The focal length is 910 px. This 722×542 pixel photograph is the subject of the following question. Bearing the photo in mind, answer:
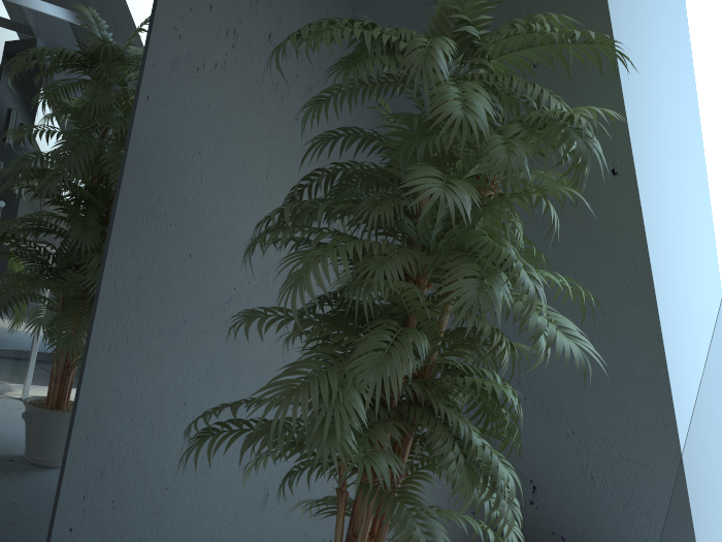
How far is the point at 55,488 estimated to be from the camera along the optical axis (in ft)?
9.62

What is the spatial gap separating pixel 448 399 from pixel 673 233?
1017 mm

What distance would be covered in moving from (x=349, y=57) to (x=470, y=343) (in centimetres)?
81

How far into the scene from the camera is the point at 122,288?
295cm

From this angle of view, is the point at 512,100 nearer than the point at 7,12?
Yes

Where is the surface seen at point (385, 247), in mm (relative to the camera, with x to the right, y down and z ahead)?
(54, -52, 2052)

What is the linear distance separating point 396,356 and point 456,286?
0.23 metres

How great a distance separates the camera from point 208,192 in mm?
3090

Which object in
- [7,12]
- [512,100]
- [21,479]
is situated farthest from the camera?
[21,479]

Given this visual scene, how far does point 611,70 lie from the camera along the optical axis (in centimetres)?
256

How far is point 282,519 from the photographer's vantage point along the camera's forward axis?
11.5ft

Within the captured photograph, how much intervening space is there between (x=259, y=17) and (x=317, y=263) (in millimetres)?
1467

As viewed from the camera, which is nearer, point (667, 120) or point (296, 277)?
point (296, 277)

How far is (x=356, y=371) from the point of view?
6.58 feet

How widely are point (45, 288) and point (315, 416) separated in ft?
4.17

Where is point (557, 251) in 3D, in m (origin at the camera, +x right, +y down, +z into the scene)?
(0.66, -0.06, 3.08)

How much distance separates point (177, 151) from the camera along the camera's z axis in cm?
300

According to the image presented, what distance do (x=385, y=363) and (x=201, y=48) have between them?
1461 millimetres

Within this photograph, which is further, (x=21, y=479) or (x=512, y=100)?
(x=21, y=479)

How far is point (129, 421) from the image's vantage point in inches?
120

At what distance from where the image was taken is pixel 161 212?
2994 millimetres

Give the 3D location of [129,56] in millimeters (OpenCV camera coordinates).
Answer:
(-717, -663, 2867)

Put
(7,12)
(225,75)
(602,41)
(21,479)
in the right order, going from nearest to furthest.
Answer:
1. (602,41)
2. (7,12)
3. (21,479)
4. (225,75)
